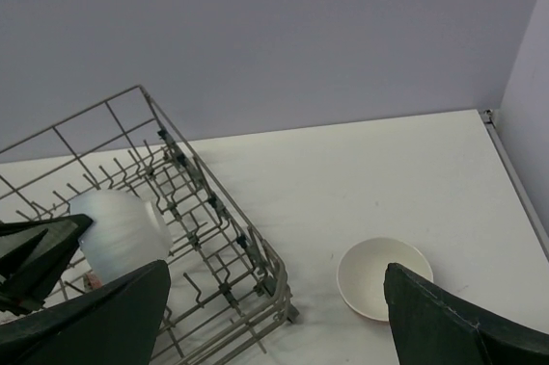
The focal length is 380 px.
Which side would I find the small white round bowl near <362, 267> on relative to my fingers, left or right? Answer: To grasp the small white round bowl near <362, 267>, the jaws have to slide right.
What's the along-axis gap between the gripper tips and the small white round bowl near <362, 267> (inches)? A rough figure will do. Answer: In the pointing direction, the distance still to close between the jaws and the small white round bowl near <362, 267> is 8 in.
